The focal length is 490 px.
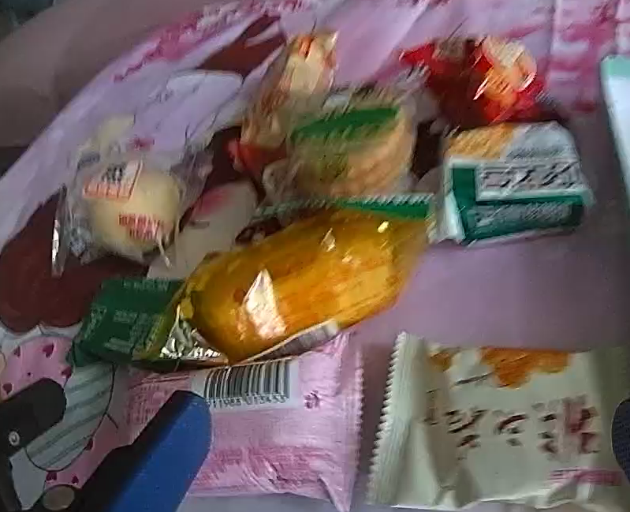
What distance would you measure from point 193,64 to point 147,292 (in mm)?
261

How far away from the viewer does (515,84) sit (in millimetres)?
208

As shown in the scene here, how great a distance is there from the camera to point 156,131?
1.114ft

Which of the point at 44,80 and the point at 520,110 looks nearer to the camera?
the point at 520,110

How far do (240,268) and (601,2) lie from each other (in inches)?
13.71

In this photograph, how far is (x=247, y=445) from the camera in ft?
0.49

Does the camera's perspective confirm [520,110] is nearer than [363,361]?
No

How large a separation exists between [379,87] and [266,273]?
0.09 meters

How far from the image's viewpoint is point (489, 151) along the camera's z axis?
0.20m

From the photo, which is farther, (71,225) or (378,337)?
(71,225)

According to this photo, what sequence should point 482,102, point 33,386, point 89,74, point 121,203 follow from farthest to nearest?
1. point 89,74
2. point 121,203
3. point 482,102
4. point 33,386

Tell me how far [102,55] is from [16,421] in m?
0.72

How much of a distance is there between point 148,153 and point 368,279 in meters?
0.22

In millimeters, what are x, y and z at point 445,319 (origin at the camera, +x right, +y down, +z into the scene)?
(52, 26, 187)

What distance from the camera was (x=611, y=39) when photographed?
26.1 cm

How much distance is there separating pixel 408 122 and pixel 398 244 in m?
0.05

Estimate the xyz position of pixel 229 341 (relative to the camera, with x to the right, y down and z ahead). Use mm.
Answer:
(-32, 31, 173)

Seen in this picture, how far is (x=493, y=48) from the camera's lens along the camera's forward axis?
21.0 cm

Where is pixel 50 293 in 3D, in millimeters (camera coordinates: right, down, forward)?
(-173, 23, 281)

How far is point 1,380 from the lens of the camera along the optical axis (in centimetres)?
24.8

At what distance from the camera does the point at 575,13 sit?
0.30m

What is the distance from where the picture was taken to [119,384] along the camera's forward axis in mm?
224

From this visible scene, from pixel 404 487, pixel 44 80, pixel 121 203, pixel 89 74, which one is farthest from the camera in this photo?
pixel 44 80
